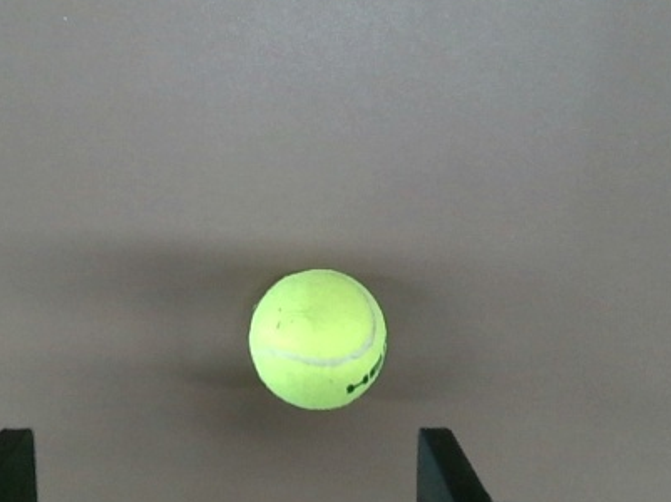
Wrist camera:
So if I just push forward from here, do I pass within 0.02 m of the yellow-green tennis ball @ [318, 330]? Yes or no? no
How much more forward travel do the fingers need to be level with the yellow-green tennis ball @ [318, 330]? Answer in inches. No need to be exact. 5
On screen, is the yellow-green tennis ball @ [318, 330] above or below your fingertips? above
